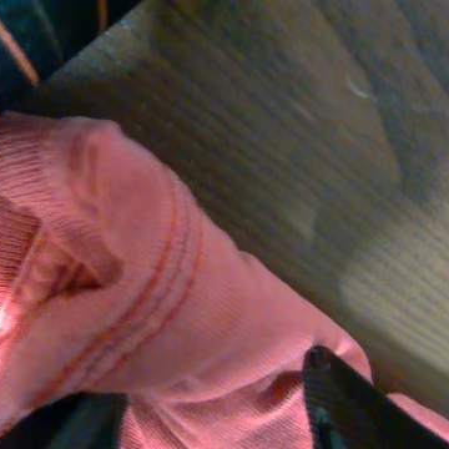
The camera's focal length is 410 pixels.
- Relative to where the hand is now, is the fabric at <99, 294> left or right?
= left
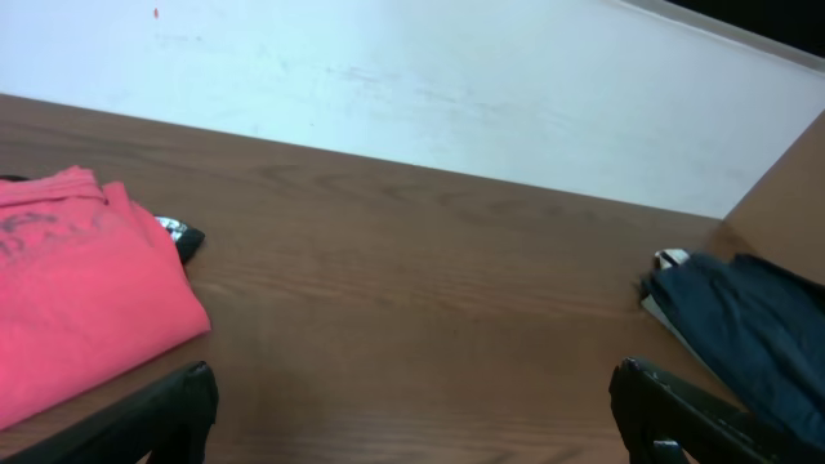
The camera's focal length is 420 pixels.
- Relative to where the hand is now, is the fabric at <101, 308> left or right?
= left
